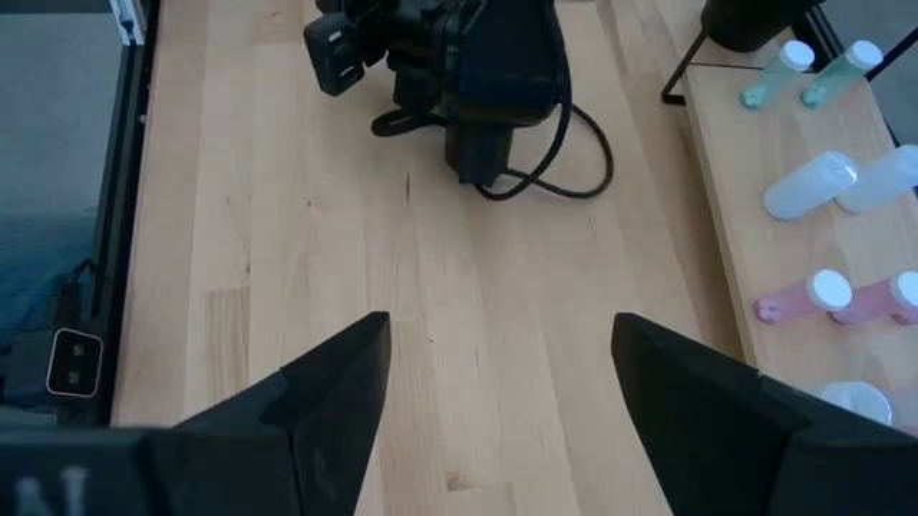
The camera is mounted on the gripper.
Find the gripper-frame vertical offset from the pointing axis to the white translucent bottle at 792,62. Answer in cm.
Move the gripper 7.2 centimeters up.
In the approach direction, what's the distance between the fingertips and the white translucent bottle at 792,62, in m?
Roughly 0.328 meters.
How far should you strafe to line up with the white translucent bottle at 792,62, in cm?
Just about 26.9 centimeters to the right.
